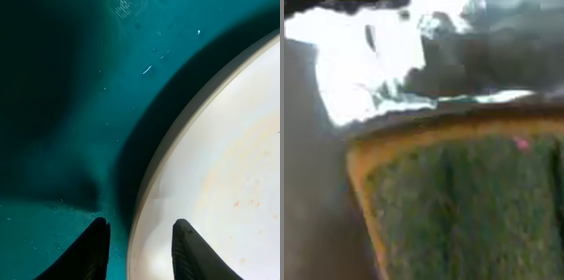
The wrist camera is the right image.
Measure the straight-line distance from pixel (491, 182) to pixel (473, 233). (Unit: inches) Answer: 0.3 in
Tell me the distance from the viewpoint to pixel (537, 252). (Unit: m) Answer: 0.079 m
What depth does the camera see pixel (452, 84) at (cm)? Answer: 10.3 cm
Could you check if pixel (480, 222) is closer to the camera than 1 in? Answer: no
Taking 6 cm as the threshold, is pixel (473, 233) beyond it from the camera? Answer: yes
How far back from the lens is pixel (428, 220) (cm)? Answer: 8.3 cm
